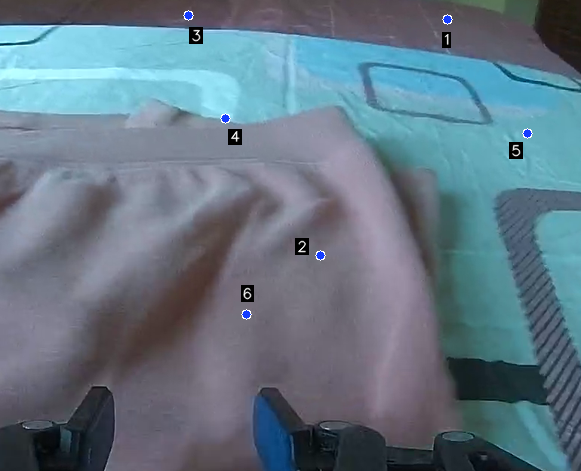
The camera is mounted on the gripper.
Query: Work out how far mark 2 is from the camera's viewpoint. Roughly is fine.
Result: ~27 cm
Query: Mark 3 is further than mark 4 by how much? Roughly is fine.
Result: ~119 cm
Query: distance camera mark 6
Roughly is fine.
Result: ~23 cm
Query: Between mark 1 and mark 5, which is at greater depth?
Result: mark 1
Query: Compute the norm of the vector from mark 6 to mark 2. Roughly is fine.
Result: ~5 cm
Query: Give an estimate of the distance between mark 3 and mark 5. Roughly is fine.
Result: ~137 cm
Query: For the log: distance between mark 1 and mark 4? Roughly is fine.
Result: ~147 cm
